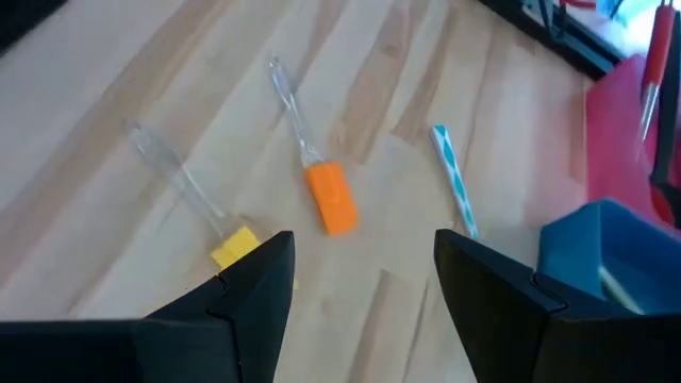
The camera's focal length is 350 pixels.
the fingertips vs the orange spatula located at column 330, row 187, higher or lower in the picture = lower
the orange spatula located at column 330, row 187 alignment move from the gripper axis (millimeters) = 18 left, 45 down
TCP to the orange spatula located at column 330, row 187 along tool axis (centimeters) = 17
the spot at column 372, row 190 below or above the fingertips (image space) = above
